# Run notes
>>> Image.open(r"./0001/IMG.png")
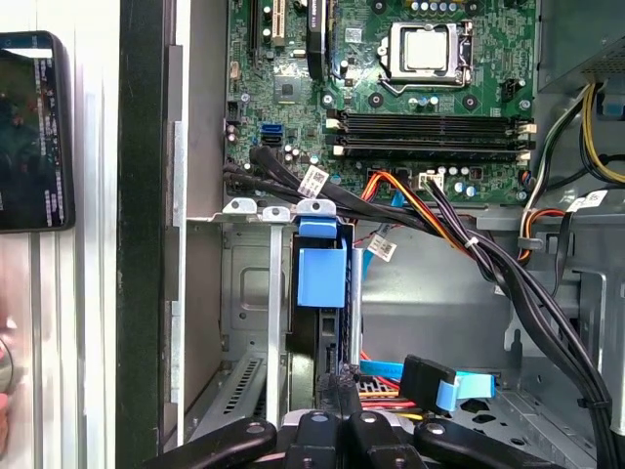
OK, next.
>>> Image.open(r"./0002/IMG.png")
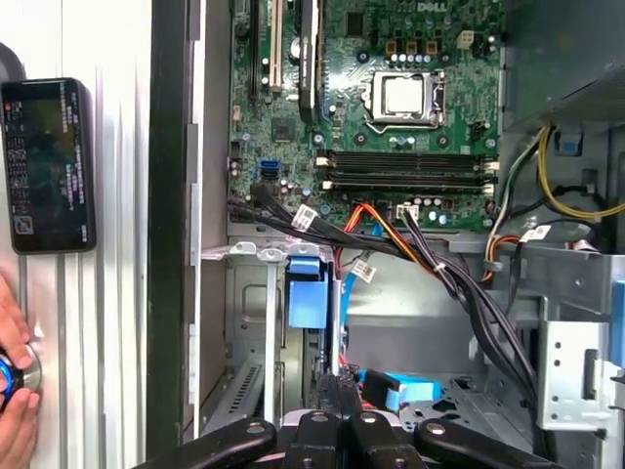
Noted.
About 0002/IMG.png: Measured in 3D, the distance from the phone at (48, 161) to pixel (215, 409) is 28.4 centimetres.
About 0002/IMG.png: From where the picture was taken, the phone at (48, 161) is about 36.6 centimetres away.
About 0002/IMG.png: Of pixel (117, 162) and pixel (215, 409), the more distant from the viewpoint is pixel (117, 162).
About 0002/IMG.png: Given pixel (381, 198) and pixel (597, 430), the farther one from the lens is pixel (381, 198).
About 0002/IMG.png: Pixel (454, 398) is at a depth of 34.2 centimetres.
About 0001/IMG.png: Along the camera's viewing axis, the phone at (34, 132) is 32.1 centimetres out.
